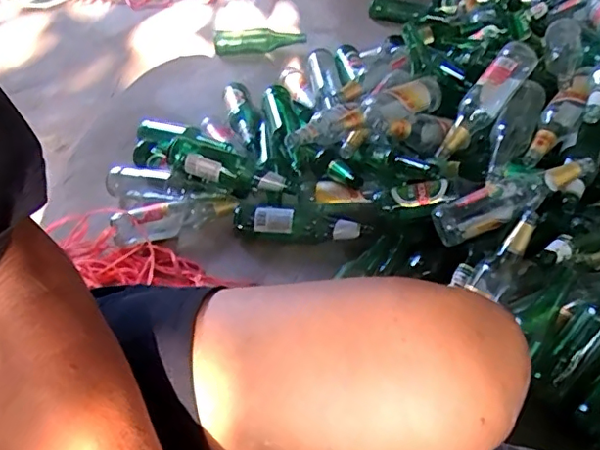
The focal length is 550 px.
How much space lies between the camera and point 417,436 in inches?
11.51

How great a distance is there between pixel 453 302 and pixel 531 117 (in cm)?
91.9

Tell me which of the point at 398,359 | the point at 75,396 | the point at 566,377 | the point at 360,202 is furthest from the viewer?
the point at 360,202

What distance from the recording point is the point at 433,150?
1.086 meters

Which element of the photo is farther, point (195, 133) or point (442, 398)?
point (195, 133)

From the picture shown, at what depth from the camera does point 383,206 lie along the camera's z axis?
1.018 meters

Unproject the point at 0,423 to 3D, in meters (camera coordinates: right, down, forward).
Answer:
(-0.153, 0.101, 0.279)

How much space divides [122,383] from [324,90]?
1.171 m

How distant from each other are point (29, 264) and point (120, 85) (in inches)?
57.72

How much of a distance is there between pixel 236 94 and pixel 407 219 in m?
0.634

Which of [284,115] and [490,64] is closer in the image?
[490,64]

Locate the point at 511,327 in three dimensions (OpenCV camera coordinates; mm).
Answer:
(119, 58, 308)

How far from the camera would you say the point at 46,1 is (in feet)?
6.869

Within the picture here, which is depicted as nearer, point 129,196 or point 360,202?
point 360,202

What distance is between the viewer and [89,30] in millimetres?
1896

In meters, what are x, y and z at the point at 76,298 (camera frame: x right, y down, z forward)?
(-0.126, 0.042, 0.308)

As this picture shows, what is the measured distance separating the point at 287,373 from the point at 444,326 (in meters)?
0.093

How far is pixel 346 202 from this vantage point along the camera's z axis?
107.2cm

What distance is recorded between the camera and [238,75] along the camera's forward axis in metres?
1.554

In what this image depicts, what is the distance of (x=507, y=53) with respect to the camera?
106.4cm

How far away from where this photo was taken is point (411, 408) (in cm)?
29.0

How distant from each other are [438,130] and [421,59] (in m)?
0.193

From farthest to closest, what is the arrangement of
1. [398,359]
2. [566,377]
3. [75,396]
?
[566,377], [398,359], [75,396]
